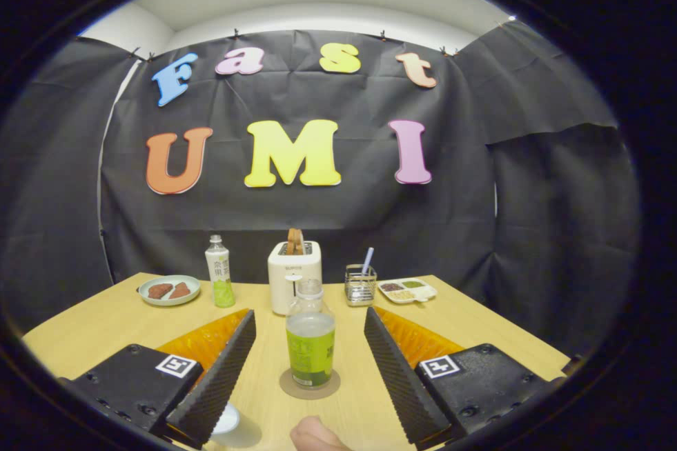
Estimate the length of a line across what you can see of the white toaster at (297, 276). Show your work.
Real span ~ 12.2 cm
Edge pixels: (268, 278), (322, 276)
Apparent span = sqrt((322 - 268)**2 + (278 - 276)**2) = 54 px
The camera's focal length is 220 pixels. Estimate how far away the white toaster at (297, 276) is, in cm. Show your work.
Distance from the camera = focal length * real span / apparent span = 220 * 12.2 / 54 = 49.7 cm
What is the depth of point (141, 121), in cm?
68.0
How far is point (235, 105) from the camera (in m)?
0.72
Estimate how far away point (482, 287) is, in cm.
80.5
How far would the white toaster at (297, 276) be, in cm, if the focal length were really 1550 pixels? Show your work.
Distance from the camera = focal length * real span / apparent span = 1550 * 12.2 / 54 = 350.2 cm
